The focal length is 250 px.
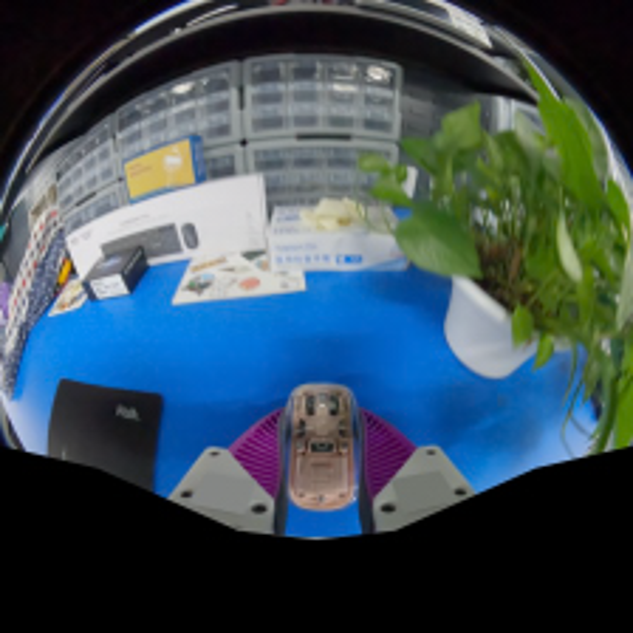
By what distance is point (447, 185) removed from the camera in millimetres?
162

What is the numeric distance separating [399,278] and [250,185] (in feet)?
0.940

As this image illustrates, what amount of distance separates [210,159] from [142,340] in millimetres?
336

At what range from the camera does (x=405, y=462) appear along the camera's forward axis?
3.52 inches

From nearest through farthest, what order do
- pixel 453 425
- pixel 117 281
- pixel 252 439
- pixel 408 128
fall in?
pixel 252 439 → pixel 453 425 → pixel 117 281 → pixel 408 128

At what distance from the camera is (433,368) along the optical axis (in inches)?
10.11

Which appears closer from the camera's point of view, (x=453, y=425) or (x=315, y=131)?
(x=453, y=425)

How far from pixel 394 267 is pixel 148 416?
1.341 ft

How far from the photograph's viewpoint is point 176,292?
0.358 m

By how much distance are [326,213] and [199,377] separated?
281 millimetres

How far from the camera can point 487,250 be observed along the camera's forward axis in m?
0.246

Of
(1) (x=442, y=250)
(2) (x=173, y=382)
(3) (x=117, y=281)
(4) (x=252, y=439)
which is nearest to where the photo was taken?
(4) (x=252, y=439)

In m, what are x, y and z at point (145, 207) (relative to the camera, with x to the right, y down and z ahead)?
(-0.317, -0.199, 0.339)

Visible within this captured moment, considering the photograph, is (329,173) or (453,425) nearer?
(453,425)

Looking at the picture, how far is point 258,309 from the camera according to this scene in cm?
32.9

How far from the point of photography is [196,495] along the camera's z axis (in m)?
0.063

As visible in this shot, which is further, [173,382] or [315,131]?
[315,131]

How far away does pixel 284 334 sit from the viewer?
296 mm

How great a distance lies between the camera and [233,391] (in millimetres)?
240

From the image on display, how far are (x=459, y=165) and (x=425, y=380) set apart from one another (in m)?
0.238

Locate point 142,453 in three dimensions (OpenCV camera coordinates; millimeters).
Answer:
(-179, 142, 172)

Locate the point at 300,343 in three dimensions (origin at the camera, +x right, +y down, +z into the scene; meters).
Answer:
(-0.019, 0.032, 0.287)

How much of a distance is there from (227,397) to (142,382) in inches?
4.74
